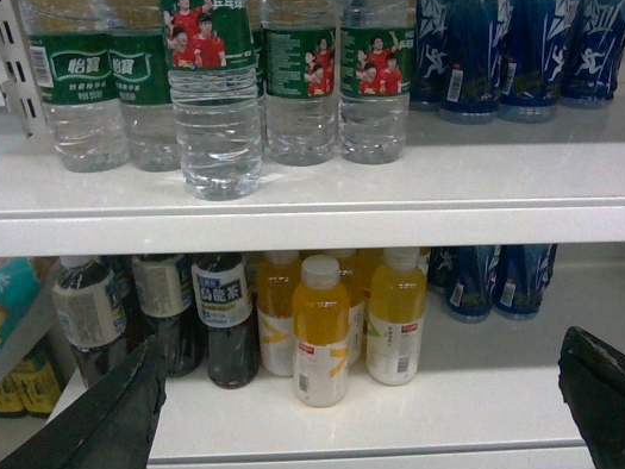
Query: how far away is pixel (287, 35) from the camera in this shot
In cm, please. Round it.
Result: around 39 centimetres
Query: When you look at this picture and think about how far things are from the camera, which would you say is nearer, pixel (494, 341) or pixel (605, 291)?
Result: pixel (494, 341)
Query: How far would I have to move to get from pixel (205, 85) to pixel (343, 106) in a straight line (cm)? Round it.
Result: around 14 centimetres
